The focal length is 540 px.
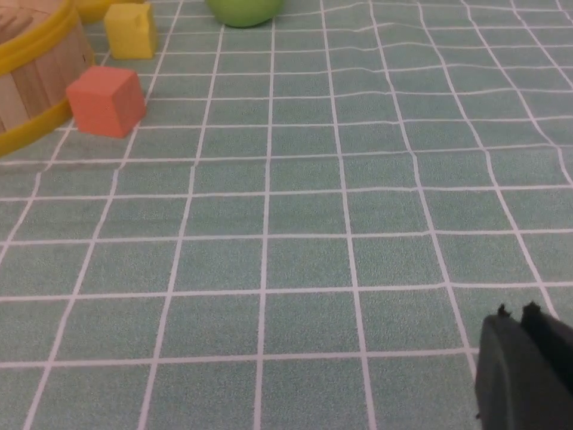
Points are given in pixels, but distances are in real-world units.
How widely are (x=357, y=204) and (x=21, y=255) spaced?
0.19m

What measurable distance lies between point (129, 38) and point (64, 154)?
0.14m

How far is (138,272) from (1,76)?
0.17m

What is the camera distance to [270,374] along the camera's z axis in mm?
236

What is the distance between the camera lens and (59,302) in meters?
0.28

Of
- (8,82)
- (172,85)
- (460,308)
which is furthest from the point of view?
(172,85)

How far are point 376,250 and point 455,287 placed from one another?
44 mm

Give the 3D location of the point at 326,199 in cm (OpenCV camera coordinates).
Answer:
(2.3, -0.9, 31.5)

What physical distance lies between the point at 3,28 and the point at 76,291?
228 mm

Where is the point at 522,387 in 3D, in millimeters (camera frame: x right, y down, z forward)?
(37, 27, 83)

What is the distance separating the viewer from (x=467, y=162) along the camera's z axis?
1.096ft

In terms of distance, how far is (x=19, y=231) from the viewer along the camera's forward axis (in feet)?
1.06

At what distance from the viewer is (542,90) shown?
0.40 metres

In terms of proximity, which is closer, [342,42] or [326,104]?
[326,104]

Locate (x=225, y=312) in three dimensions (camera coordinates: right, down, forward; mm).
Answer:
(-29, 47, 263)

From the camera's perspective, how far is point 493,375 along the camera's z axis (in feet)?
0.30

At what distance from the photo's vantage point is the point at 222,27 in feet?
1.70

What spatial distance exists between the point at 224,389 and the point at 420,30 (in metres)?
0.37

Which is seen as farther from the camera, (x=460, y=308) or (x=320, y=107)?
(x=320, y=107)

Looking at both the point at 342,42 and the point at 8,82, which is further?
the point at 342,42

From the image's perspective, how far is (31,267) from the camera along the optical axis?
29.9 centimetres

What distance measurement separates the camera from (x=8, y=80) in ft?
1.19

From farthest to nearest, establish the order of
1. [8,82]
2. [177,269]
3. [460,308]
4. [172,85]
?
[172,85] > [8,82] > [177,269] > [460,308]
